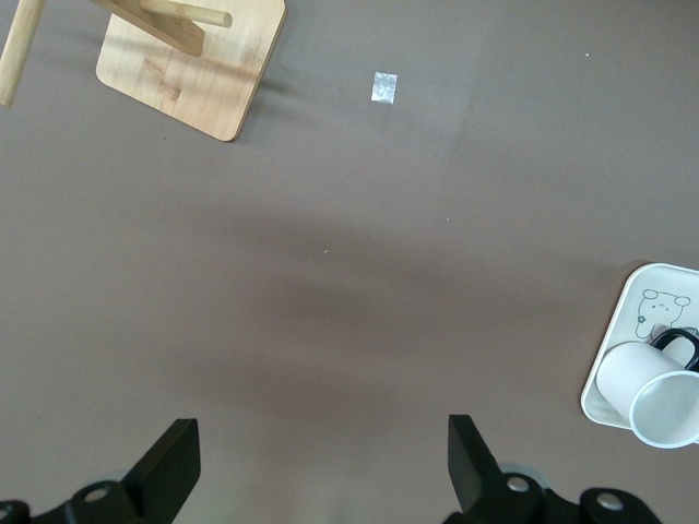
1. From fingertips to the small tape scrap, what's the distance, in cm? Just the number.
38.6
